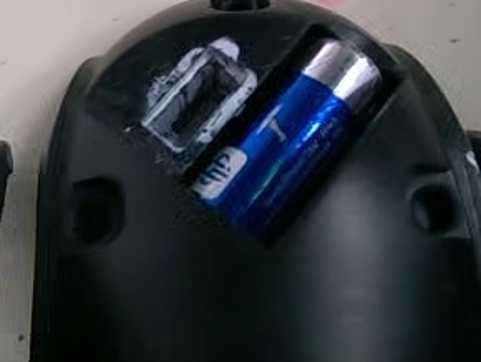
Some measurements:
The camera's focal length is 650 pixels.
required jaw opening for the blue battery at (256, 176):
0.4 in.
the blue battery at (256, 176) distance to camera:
3.3 in.
